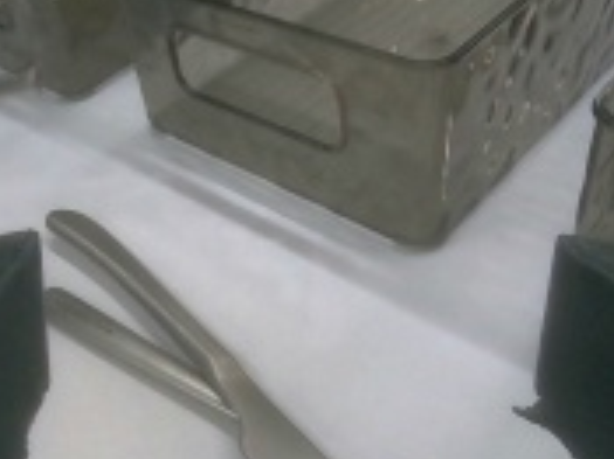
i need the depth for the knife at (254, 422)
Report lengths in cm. approximately 21.7 cm
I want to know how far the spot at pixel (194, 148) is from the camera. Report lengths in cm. approximately 33.1 cm
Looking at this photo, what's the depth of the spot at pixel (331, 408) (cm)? approximately 23.0 cm
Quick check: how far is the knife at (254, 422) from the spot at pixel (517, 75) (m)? approximately 0.147 m
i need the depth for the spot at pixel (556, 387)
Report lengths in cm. approximately 10.6 cm
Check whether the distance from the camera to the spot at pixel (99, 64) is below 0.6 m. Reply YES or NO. YES
